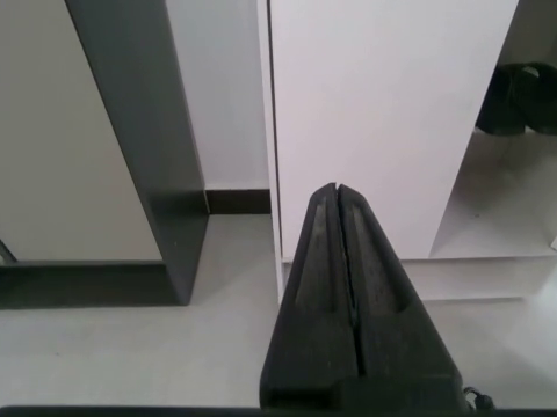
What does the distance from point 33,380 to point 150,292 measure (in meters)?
0.24

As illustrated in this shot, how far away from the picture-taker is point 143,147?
0.55 m

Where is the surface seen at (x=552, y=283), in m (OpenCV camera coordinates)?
(0.572, 0.156, 0.753)

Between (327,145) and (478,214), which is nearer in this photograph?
(327,145)

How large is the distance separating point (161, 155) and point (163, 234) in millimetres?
127

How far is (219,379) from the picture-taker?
26.29 inches

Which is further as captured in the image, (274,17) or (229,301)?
(229,301)

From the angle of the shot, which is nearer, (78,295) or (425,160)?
(425,160)

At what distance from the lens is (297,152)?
0.50 m

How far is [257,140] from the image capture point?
82.1cm

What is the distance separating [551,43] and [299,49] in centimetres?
54.6

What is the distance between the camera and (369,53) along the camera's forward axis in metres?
0.41

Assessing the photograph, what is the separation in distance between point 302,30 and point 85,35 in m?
0.23

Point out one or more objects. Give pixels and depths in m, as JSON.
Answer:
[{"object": "black slippers", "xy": [534, 99], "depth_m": 0.568}]

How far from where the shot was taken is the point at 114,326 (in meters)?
0.75

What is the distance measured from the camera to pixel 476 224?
0.70m

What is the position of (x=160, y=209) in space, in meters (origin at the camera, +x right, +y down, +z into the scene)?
(-0.186, 0.001, 0.620)

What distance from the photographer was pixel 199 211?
851 millimetres
